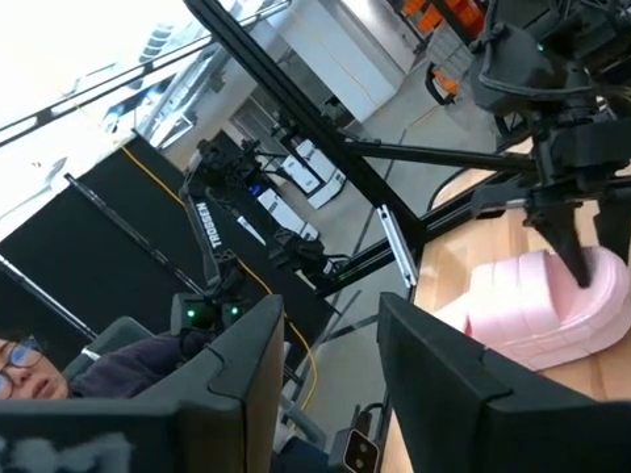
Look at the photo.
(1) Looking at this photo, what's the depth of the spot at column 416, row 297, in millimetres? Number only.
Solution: 667
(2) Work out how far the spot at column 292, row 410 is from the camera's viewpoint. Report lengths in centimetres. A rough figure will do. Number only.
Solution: 121
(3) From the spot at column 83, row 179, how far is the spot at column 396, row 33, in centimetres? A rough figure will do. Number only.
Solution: 397
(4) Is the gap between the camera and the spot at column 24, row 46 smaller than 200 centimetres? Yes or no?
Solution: No.
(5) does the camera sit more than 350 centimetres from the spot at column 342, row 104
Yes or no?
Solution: Yes.
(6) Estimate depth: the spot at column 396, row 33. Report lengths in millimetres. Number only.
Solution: 4886
